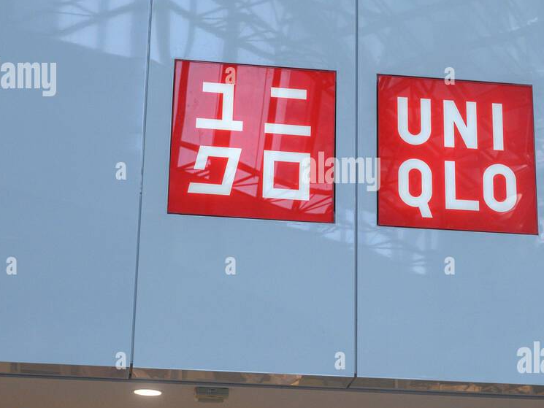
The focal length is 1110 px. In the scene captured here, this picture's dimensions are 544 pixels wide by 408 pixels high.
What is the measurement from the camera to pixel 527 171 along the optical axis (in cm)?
765

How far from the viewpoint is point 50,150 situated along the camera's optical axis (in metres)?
7.37

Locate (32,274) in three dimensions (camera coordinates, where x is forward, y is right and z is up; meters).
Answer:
(7.11, -1.51, -0.44)

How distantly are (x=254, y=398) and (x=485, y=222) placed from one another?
1979mm

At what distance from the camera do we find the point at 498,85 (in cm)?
781

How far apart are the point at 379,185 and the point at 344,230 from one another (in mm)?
399

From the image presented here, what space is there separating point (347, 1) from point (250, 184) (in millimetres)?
1549

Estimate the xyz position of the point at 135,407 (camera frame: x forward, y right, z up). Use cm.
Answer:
(785, -96, -143)

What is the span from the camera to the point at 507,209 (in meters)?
7.56

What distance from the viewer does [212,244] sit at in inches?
287

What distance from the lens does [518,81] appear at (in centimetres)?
784

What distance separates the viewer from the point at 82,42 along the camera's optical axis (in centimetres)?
759

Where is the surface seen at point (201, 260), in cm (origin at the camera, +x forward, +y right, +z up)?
(725, -46, -37)

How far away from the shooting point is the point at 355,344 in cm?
721

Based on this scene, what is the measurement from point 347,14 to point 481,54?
3.29 feet

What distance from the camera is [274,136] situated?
7507mm

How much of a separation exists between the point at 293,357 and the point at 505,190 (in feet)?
6.20

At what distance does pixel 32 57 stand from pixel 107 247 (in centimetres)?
142
